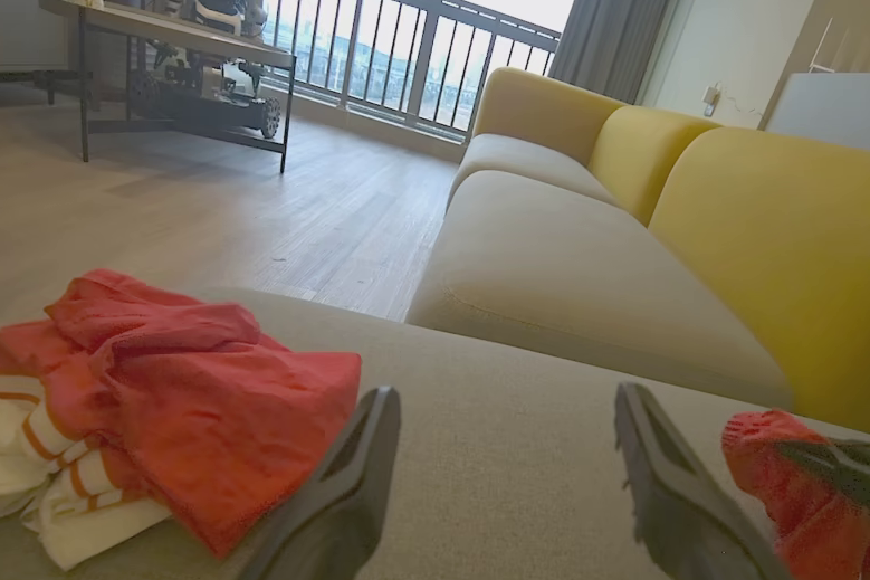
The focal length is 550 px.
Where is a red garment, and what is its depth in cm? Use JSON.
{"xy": [208, 410], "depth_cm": 25.7}
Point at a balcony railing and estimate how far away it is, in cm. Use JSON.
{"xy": [397, 47], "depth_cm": 372.6}
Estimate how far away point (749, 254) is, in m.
1.113
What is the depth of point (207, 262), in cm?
139.6
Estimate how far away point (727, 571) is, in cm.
6.7
